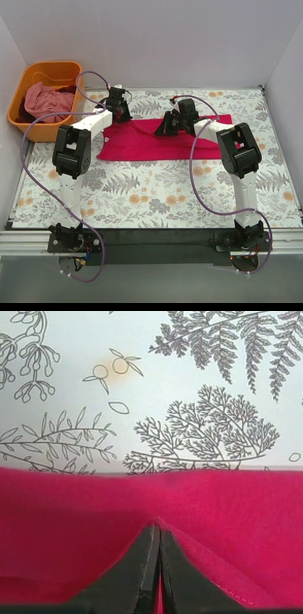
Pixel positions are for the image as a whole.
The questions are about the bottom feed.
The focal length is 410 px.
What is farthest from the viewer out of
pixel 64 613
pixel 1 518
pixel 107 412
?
pixel 107 412

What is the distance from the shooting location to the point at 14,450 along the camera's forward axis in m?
0.17

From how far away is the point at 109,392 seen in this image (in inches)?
6.91

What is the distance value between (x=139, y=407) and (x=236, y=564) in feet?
0.28

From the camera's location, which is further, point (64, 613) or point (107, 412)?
point (107, 412)

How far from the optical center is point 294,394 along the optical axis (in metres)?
0.20

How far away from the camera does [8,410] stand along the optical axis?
0.17 metres

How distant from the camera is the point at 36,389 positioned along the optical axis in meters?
0.17

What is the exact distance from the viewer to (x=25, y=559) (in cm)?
15.9

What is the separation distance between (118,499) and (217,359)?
7.8 centimetres

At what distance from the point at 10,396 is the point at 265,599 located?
0.15 meters

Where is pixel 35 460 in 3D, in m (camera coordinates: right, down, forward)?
(-0.048, 0.000, 0.170)

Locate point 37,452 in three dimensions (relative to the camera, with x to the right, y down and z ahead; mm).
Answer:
(-47, -4, 170)

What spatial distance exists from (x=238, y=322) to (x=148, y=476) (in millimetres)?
81

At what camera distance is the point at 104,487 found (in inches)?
6.54

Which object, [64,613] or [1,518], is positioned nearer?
[64,613]

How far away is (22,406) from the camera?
167 mm
